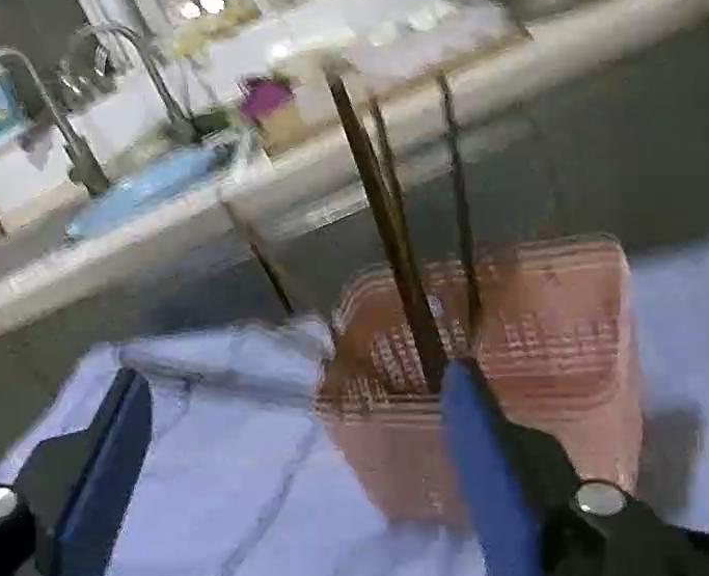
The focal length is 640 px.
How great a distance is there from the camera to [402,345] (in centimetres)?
39.4

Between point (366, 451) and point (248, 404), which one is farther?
point (248, 404)

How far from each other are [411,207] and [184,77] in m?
0.64

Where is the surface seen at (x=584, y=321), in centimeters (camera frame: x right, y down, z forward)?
(12.6, 2.0, 33.4)

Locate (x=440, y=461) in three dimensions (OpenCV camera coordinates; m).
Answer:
(0.044, 0.088, 0.315)

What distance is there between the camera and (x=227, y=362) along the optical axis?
1.978 feet

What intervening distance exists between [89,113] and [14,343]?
0.58 metres

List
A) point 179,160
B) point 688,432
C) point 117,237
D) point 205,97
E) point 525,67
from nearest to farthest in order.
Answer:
point 688,432
point 525,67
point 117,237
point 179,160
point 205,97

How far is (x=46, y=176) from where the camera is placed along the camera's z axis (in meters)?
1.23

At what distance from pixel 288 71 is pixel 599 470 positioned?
3.158ft

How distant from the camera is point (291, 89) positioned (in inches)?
41.39

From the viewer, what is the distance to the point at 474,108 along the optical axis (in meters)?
0.74

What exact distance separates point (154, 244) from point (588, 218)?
565mm

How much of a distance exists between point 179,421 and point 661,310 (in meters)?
0.41

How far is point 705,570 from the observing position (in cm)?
7.2

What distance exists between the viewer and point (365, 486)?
359 mm

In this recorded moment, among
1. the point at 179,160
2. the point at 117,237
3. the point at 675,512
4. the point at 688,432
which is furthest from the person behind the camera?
the point at 179,160

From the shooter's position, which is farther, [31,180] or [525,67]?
[31,180]

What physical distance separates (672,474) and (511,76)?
0.55 metres

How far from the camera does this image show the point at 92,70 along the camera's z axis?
3.951 feet

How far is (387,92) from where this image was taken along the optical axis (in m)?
0.79

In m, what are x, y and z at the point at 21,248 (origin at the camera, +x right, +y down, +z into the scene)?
(-0.612, -0.063, 1.062)

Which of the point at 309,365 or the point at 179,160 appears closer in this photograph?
the point at 309,365
